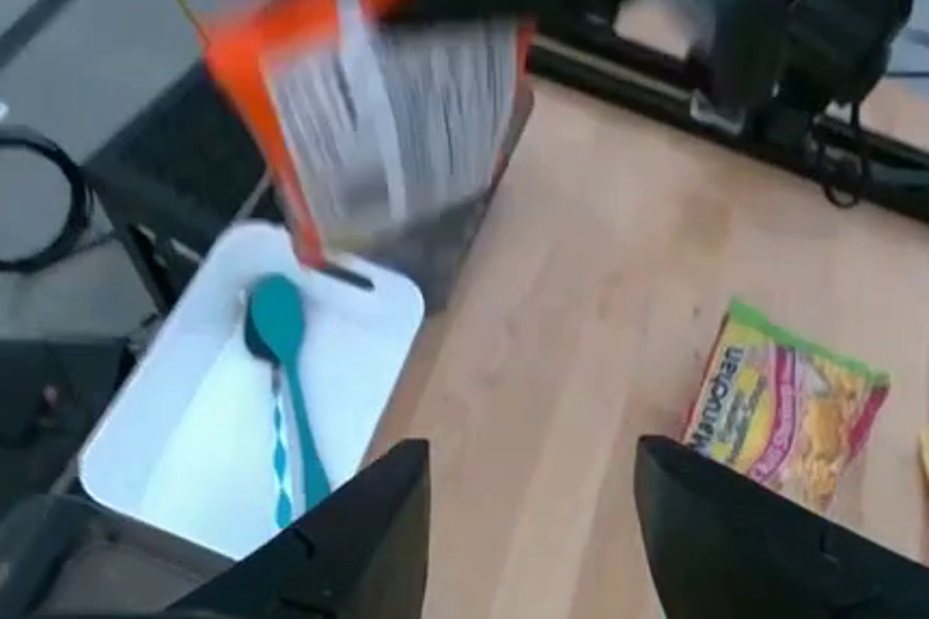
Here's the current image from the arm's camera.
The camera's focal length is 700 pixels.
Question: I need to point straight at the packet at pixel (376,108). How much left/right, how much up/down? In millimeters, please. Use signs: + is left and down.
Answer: (42, -47)

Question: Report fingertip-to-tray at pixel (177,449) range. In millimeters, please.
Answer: 399

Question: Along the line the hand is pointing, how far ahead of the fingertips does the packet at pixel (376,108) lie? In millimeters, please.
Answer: 168

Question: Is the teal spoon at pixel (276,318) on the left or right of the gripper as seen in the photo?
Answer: left

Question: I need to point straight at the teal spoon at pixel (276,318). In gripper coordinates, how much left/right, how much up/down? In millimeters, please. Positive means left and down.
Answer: (140, 97)

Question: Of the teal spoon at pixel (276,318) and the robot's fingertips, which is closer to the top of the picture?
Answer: the teal spoon at pixel (276,318)

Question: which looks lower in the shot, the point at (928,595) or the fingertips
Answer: the point at (928,595)

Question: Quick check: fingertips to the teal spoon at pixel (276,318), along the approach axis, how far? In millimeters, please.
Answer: 362

